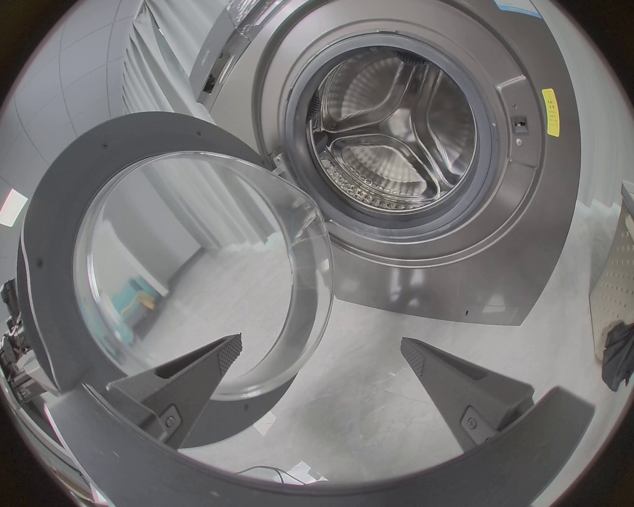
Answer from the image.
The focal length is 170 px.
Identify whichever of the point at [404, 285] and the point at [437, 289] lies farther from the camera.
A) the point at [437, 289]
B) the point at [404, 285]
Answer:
B
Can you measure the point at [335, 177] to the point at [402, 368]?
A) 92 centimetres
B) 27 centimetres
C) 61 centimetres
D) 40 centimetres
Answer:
C
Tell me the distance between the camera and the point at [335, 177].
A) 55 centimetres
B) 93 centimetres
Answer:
A
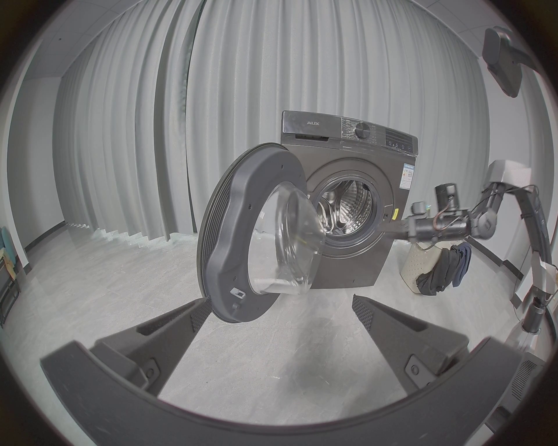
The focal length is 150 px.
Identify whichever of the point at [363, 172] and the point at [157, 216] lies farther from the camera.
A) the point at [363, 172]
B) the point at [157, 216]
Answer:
B
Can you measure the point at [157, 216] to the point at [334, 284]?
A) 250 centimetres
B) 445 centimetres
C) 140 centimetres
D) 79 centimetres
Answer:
C
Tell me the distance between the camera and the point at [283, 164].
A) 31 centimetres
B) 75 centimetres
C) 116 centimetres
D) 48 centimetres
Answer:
A
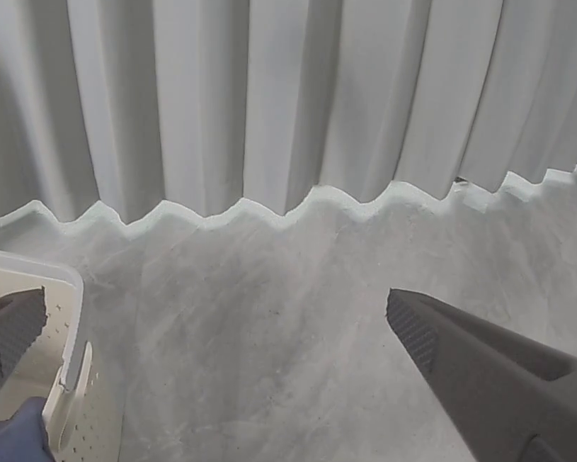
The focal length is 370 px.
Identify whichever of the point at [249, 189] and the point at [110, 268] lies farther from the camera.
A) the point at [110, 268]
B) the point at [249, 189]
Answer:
B
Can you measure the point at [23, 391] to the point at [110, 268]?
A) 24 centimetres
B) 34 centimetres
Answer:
B
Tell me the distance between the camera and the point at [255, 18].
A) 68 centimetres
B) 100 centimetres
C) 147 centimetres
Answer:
A
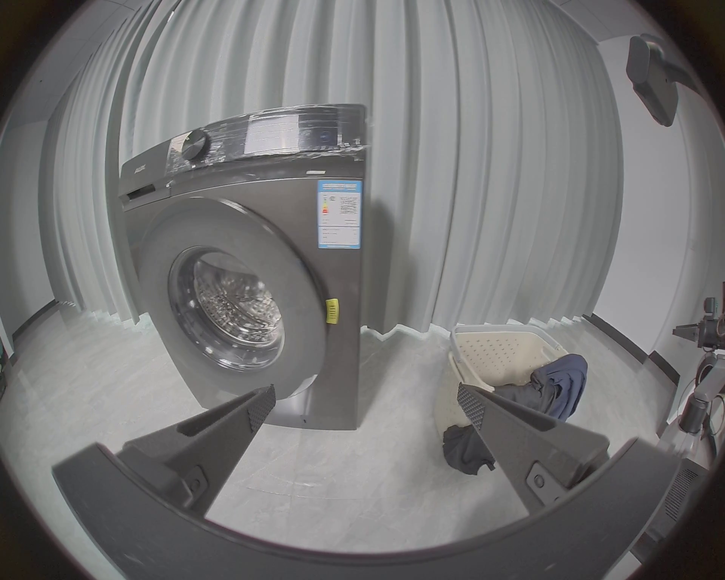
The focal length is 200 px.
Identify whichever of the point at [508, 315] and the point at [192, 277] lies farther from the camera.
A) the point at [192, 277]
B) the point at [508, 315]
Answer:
B
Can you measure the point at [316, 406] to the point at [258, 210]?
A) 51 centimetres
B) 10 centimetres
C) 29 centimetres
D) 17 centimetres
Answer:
A
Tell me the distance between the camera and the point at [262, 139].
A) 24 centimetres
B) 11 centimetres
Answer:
A
